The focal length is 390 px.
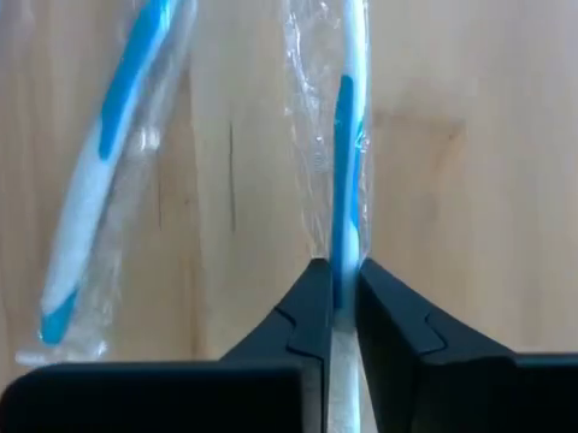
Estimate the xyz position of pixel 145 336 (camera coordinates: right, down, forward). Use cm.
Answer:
(-4.5, 3.7, 12.5)

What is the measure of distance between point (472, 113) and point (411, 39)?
3.2 centimetres

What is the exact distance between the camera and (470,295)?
0.12 metres

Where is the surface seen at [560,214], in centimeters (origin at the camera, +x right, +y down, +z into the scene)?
(9.1, -0.1, 12.4)

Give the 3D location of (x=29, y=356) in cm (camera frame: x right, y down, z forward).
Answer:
(-7.9, 4.3, 12.4)

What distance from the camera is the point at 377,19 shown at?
4.92 inches

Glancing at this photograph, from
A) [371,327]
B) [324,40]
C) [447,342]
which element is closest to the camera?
[447,342]

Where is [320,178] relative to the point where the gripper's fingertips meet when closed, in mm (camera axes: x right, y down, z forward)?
(-7, -29, 12)

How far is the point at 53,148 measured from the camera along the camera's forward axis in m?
0.12

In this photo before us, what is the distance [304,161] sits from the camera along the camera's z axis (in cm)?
12.1

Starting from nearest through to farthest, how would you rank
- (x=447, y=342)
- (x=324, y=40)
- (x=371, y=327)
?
(x=447, y=342), (x=371, y=327), (x=324, y=40)

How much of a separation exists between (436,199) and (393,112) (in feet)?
0.10

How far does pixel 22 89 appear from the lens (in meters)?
0.12

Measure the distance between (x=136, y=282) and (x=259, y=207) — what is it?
45 mm

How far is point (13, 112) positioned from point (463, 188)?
14.4cm

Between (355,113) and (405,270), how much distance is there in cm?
5.2

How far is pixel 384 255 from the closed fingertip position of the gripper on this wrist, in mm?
22

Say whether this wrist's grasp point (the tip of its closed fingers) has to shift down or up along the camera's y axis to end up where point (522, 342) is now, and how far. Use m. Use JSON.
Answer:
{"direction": "down", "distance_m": 0.025}

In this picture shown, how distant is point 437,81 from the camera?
0.409 feet

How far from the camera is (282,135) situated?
0.398ft

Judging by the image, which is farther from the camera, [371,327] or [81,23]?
[81,23]

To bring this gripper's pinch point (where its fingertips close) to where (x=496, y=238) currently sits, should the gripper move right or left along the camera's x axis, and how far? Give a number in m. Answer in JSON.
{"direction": "right", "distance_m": 0.051}

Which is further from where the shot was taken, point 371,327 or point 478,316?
point 478,316

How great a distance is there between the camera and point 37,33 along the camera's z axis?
0.410 feet

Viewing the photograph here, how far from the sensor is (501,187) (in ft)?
0.41

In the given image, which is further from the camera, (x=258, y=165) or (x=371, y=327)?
(x=258, y=165)

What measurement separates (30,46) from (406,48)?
11.9 cm
